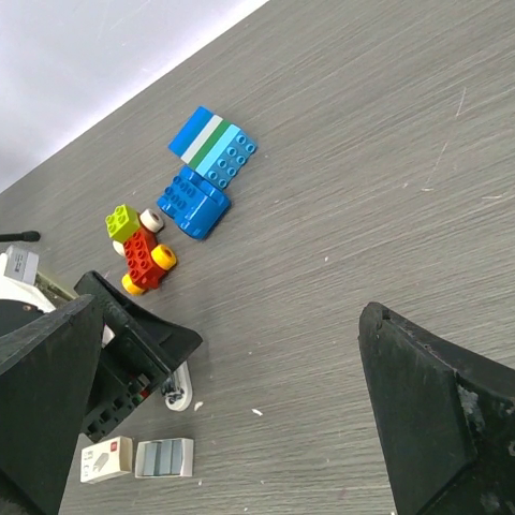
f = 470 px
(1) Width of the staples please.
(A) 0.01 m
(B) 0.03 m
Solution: (B)
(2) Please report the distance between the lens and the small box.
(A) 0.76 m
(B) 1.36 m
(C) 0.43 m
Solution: (C)
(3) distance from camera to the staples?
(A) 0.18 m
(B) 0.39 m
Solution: (B)
